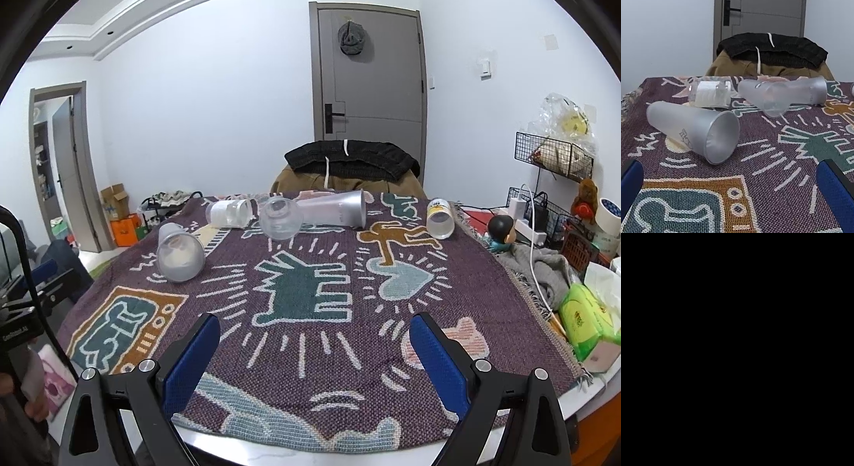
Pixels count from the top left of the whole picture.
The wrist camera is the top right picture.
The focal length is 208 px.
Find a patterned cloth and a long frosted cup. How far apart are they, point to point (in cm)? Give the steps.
Patterned cloth: at (760, 185), depth ≈ 27.6 cm
Long frosted cup: at (804, 89), depth ≈ 53.0 cm
Gap in the image plane ≈ 21.7 cm
Depth gap = 53.0 − 27.6 = 25.4 cm
Straight-line distance = √(gap in the image plane² + depth gap²) = √(21.7² + 25.4²) = 33.4 cm
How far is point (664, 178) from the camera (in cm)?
28.0
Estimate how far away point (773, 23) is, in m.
1.827
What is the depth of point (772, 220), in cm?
21.9
